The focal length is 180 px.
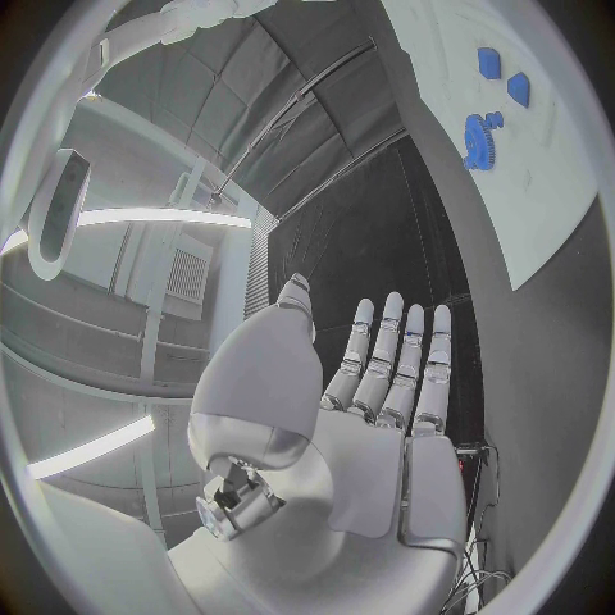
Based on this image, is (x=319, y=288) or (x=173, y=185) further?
(x=173, y=185)

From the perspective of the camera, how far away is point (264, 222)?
5.227 feet

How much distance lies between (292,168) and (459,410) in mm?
1448

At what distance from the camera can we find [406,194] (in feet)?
2.289

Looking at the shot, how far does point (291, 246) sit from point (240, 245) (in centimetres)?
109.2

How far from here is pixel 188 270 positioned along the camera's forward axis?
1808mm

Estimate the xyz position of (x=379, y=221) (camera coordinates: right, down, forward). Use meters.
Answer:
(0.341, -0.342, 0.786)

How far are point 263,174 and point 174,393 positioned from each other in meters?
1.792

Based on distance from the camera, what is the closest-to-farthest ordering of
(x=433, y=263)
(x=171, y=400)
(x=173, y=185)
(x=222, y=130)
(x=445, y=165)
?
(x=445, y=165), (x=433, y=263), (x=222, y=130), (x=171, y=400), (x=173, y=185)

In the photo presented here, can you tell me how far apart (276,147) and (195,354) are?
1.881 meters

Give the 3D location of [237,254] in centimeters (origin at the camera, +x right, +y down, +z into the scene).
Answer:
(-86.7, -50.9, 195.0)

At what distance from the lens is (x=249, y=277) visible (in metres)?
1.538

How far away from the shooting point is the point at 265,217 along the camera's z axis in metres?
1.603

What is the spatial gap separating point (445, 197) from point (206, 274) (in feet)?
7.694

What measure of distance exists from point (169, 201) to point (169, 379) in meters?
1.730

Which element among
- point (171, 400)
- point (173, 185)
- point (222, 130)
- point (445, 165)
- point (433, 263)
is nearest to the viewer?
point (445, 165)

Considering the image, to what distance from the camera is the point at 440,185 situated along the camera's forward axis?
0.365m

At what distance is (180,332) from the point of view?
168.6 centimetres

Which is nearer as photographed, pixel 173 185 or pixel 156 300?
pixel 156 300

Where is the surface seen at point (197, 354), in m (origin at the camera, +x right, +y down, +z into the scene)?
(-1.328, 0.440, 1.794)

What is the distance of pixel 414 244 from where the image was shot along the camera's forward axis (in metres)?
0.676

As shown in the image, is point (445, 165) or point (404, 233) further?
point (404, 233)

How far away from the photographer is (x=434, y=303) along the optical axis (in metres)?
0.605
